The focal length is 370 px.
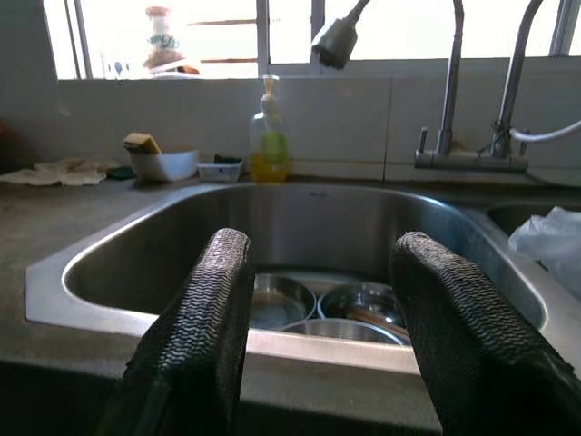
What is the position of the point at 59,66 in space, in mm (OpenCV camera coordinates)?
(-509, -323, 813)

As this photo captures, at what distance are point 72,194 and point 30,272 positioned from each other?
0.322 m

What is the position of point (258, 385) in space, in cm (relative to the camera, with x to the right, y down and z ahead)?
(-1.7, 9.3, 19.8)

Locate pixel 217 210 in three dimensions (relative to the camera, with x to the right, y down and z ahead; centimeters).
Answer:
(-12.7, -0.5, 64.9)

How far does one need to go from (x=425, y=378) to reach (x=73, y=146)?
3.083ft

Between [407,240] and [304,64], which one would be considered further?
[304,64]

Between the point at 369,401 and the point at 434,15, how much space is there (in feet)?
2.387

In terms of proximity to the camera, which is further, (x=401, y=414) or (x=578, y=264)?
(x=578, y=264)

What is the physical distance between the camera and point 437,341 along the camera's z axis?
7.5cm

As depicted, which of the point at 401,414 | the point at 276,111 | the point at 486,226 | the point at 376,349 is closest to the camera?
the point at 401,414

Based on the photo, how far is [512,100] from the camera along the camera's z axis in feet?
1.749

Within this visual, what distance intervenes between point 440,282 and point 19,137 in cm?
104.7

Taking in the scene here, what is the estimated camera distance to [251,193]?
678 mm

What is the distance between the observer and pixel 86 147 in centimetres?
83.2

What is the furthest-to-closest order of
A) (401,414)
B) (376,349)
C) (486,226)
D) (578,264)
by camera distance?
(486,226) > (578,264) > (376,349) > (401,414)

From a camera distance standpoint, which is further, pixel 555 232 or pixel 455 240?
pixel 455 240

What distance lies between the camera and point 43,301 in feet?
0.927

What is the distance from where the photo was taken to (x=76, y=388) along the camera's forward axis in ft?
0.691

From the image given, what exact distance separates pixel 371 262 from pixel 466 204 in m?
0.190

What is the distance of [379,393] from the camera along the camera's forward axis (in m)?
0.194

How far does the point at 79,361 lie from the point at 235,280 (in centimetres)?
19.6

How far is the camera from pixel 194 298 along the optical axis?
0.216 feet

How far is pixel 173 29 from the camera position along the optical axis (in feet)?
3.077
